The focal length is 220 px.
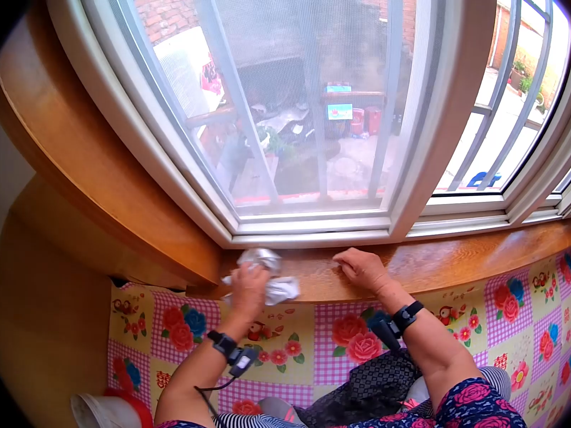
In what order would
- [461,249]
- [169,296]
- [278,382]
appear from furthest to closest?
[169,296] > [278,382] > [461,249]

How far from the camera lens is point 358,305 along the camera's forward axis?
1.926 ft

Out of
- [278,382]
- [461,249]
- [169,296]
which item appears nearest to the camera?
[461,249]

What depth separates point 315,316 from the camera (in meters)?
0.603

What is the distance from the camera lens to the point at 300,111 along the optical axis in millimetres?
2516

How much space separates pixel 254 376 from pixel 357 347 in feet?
1.071

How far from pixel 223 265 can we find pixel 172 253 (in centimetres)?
21.4

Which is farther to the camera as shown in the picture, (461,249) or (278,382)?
(278,382)

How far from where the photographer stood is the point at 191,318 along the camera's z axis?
661mm

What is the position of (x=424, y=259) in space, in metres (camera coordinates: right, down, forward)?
(0.345, 0.113, 0.461)

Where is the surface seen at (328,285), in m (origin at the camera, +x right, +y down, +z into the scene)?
(0.099, 0.167, 0.484)

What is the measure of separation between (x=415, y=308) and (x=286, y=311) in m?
0.401

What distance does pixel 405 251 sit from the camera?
48.7 centimetres

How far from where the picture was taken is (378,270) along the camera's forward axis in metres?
0.395

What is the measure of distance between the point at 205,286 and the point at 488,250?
2.653 ft

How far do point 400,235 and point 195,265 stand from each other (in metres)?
0.456

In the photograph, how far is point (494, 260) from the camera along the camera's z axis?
0.397m

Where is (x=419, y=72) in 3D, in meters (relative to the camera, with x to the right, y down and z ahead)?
(0.174, -0.187, 0.202)

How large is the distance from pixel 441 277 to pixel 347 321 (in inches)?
12.00

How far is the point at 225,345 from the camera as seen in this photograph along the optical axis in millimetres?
337

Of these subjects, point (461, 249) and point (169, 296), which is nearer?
point (461, 249)

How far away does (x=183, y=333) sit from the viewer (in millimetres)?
635
